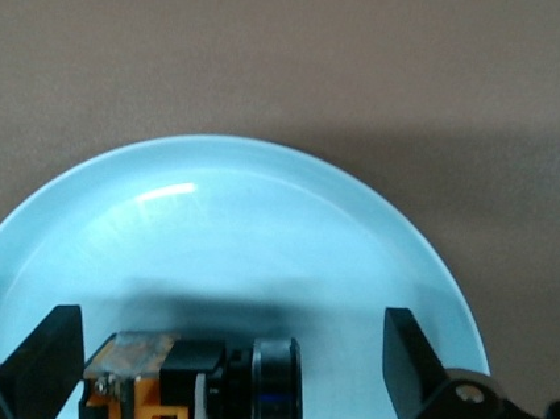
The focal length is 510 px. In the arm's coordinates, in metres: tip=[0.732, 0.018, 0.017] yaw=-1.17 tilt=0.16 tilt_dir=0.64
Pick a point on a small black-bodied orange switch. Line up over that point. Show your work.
Small black-bodied orange switch: at (189, 401)
Going straight down, the gripper lands at: (237, 323)
Gap right in the image ≈ -0.012 m
Gap up in the image ≈ -0.013 m
Image right, in the arm's axes = (cos(yaw), sin(yaw)) = (cos(-1.17), sin(-1.17)) = (0.390, -0.921)
Image up, in the arm's axes = (-sin(yaw), cos(yaw)) = (0.921, 0.390)
Move = gap right × image right + gap up × image up = -0.012 × (0.390, -0.921) + (-0.013) × (0.921, 0.390) = (-0.017, 0.006) m
New position = tip + move = (0.732, 0.018) + (-0.017, 0.006) = (0.715, 0.024) m
Length of the move = √((-0.017)² + 0.006²) = 0.018 m
Lined up before moving (within 0.02 m)? 0.018 < 0.02, so yes
